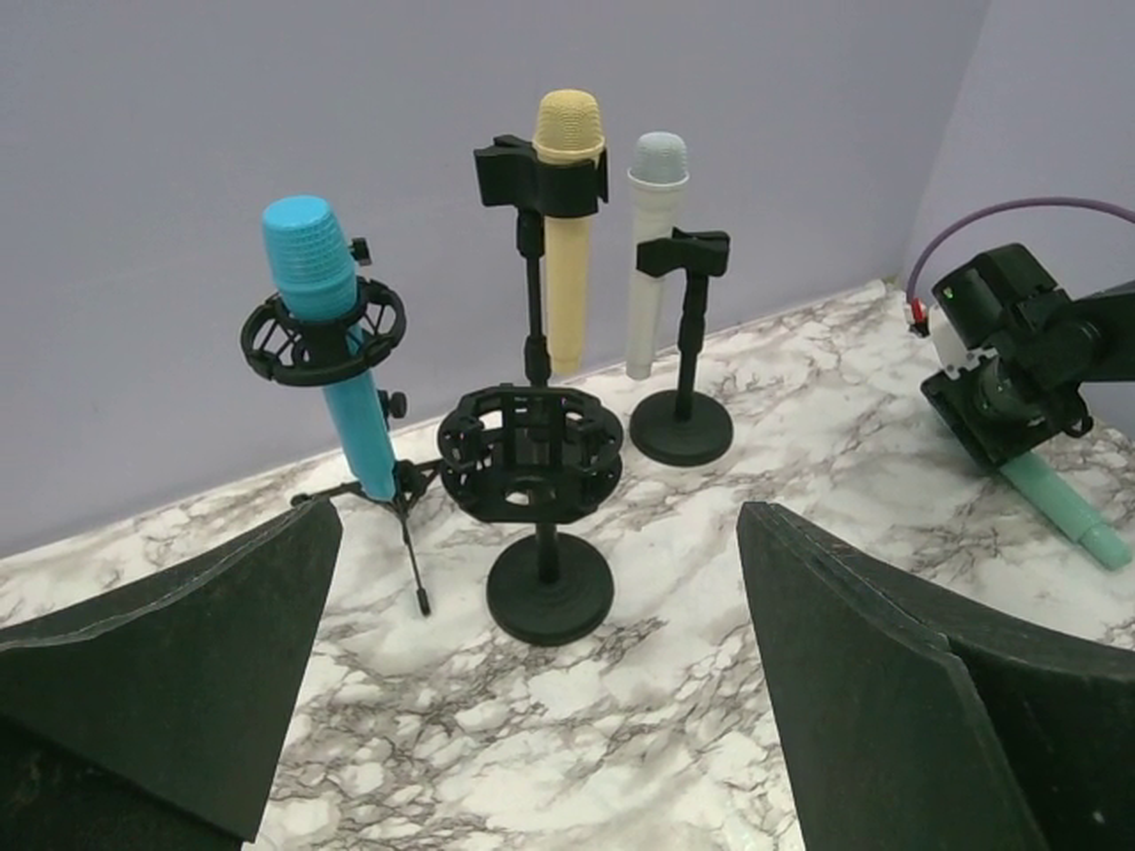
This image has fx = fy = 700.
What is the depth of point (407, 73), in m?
0.553
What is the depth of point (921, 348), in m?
0.849
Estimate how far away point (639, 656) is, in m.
0.558
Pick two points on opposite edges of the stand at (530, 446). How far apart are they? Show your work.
Real size ≈ 38.5 cm
Endpoints: (530, 144), (530, 642)
Apparent size = 642 - 144 = 498 px
